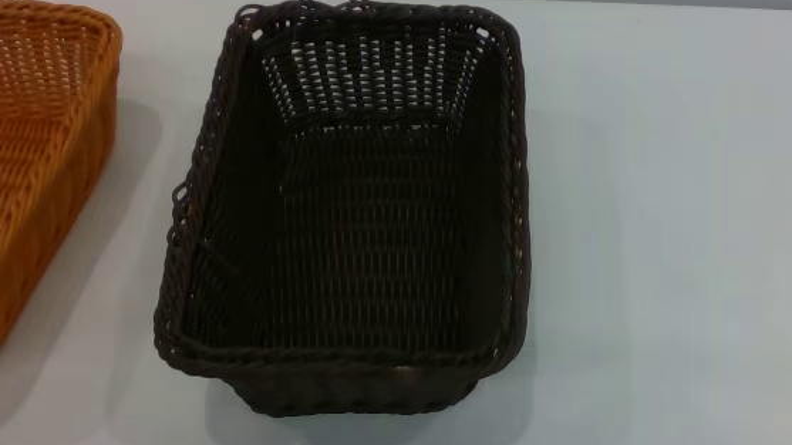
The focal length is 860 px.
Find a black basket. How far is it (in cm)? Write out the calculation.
Pixel: (356, 201)
Endpoints: (325, 413), (392, 3)
Size in pixels = √((392 − 325)² + (413 − 3)²) = 415 px
Physical size ≈ 27.5 cm
Distance from the camera = focal length × physical size / size in pixels = 860 × 27.5 / 415 = 57.0 cm
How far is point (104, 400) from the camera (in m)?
0.532
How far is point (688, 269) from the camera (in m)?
0.577
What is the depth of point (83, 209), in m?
0.616
